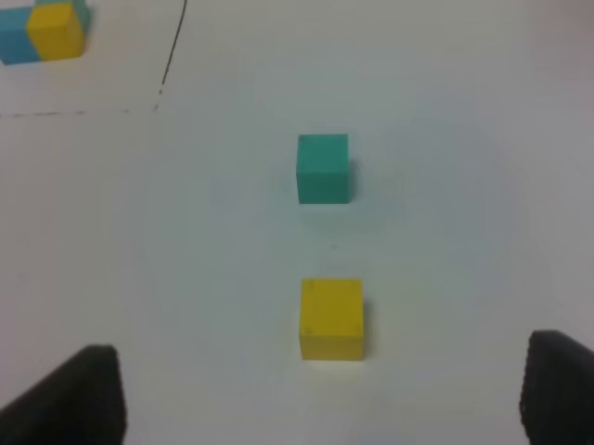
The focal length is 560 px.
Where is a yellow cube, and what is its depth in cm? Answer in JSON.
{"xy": [330, 324], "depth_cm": 33.6}
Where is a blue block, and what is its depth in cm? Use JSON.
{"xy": [17, 50], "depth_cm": 56.4}
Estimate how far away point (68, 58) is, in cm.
57.7
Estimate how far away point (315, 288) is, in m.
0.35
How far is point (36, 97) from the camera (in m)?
0.54
